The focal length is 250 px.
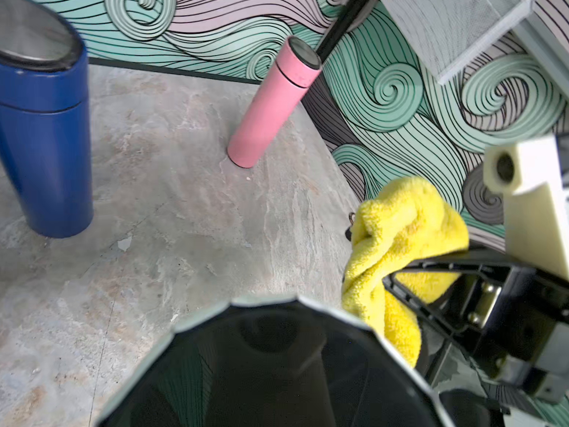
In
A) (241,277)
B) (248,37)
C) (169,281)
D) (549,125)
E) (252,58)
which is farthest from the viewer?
(252,58)

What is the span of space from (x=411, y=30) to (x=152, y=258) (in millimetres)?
627

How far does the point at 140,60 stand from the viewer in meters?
0.487

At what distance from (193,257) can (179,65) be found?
0.426 metres

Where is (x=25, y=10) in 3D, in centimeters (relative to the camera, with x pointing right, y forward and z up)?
(-15.6, 14.2, 11.5)

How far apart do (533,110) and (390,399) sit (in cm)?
65.0

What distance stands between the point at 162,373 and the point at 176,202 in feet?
1.129

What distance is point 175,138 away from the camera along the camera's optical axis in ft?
1.442

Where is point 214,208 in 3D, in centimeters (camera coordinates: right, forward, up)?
(-12.2, 42.1, 0.8)

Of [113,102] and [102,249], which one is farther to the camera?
[113,102]

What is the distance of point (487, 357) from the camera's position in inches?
6.29

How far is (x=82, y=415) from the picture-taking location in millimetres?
233

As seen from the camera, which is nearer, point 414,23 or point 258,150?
point 258,150

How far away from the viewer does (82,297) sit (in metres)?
0.271

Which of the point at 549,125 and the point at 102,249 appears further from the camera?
the point at 549,125

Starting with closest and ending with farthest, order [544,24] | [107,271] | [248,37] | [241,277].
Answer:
1. [107,271]
2. [241,277]
3. [544,24]
4. [248,37]

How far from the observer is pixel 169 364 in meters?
0.081

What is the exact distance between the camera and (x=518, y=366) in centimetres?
14.7

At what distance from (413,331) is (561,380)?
0.070m

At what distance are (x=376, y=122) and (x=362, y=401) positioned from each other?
2.312 ft

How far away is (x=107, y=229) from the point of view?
1.035 feet

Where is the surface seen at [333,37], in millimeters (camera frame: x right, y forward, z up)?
(132, 692, 452)

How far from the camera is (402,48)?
60.5 cm
